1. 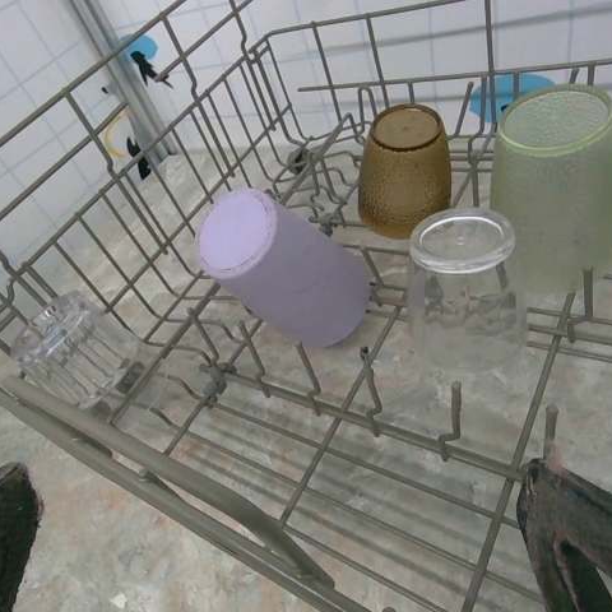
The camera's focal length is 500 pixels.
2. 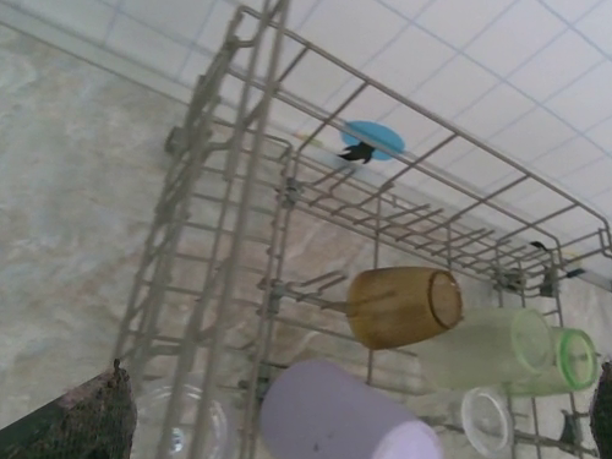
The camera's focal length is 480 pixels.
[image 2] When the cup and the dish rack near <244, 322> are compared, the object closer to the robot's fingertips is the cup.
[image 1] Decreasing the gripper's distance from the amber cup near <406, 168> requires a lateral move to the right.
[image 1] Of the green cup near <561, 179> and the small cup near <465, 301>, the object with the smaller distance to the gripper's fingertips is the small cup.
